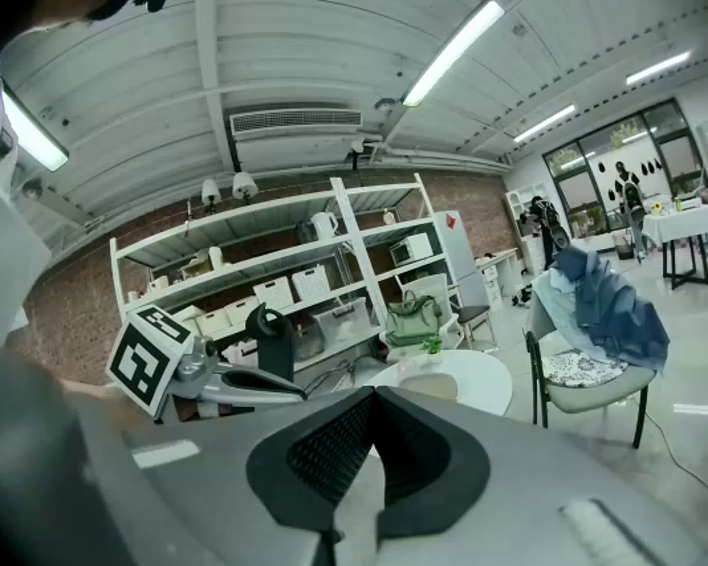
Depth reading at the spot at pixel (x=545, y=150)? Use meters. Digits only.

2.68

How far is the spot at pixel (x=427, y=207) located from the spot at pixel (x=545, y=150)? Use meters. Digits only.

3.83

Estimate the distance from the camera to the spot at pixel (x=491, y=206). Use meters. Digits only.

3.47

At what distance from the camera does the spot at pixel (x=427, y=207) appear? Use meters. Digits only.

2.03

